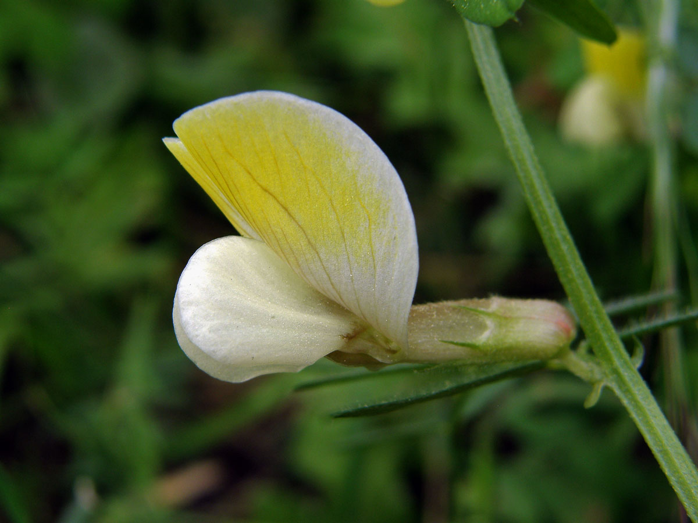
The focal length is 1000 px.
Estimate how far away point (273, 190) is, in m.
0.059
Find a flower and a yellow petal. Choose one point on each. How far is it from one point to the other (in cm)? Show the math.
Flower: at (320, 253), depth ≈ 6.0 cm
Yellow petal: at (310, 198), depth ≈ 5.8 cm
Gap across the image ≈ 0.3 cm
Depth gap = 6.0 − 5.8 = 0.2 cm
Distance = √(gap across the image² + depth gap²) = √(0.3² + 0.2²) = 0.4 cm
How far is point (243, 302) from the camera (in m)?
0.059
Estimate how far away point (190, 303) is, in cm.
5.7
